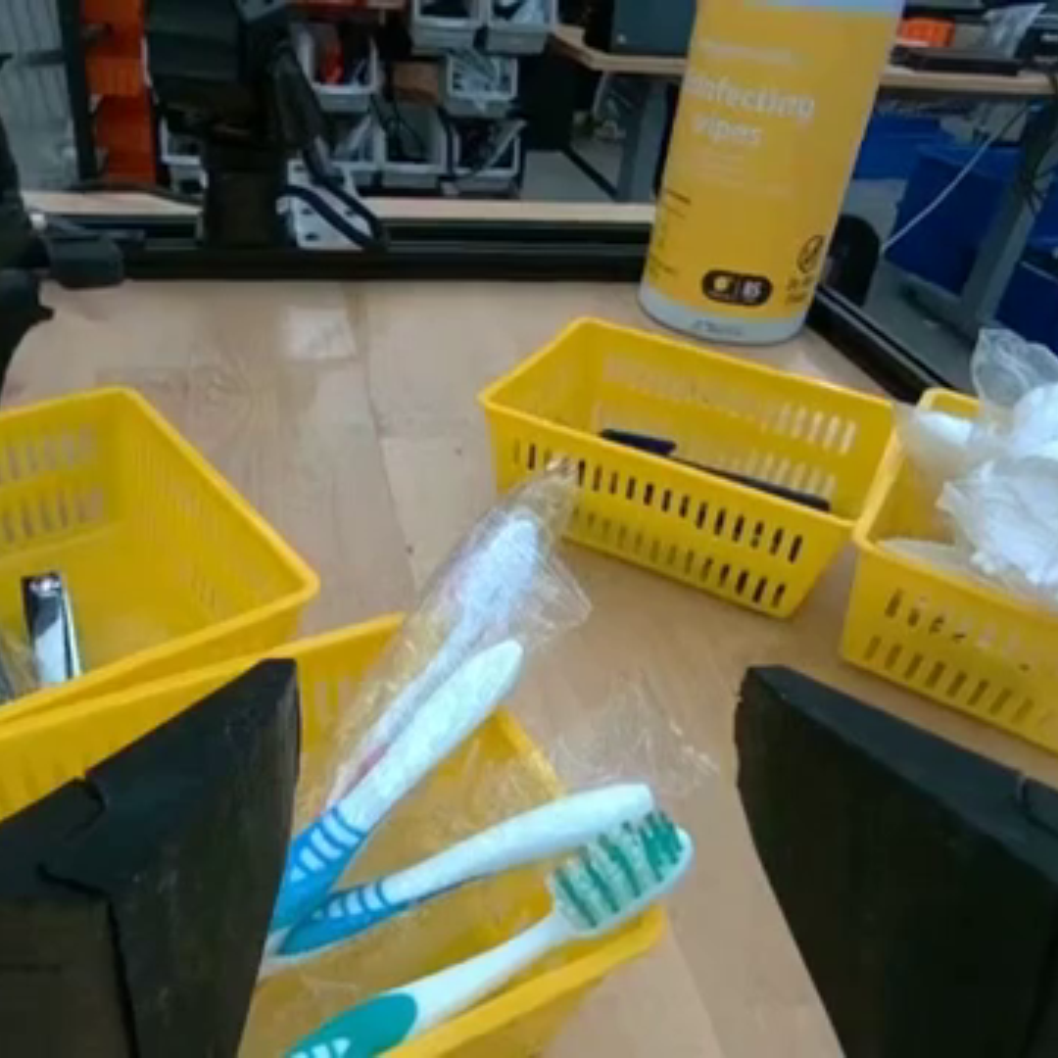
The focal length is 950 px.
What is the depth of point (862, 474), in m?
0.419
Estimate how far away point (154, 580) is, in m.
0.358
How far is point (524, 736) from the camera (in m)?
0.230
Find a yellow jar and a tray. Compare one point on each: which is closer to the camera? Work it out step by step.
Yellow jar: at (765, 163), depth ≈ 53.0 cm
Tray: at (136, 515), depth ≈ 36.5 cm
Depths: 36.5 < 53.0
Answer: tray
